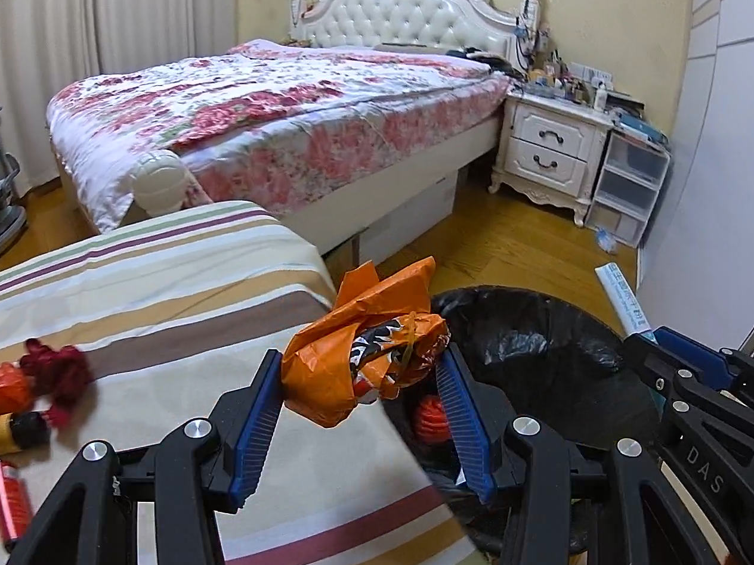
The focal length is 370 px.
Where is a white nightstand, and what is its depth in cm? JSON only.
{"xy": [552, 141], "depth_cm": 147.0}
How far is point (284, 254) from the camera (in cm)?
29.1
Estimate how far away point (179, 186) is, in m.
0.494
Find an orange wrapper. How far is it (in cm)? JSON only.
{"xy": [380, 340], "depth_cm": 10.6}
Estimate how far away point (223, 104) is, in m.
0.683
